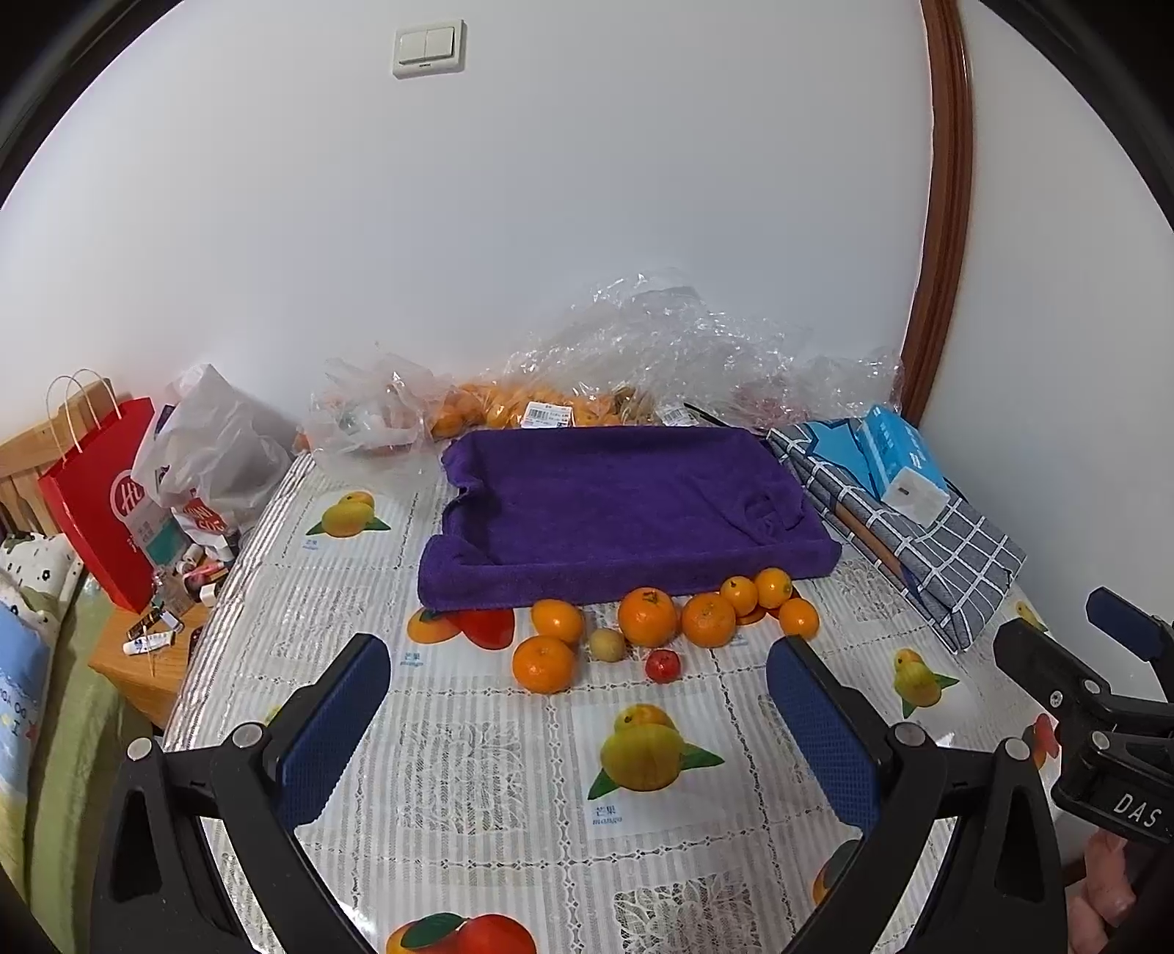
The physical width of the big orange @ <646, 617> comes out to 4.3 centimeters.
The small red fruit @ <662, 667> and the purple towel @ <577, 514> are 18.2 centimeters apart.
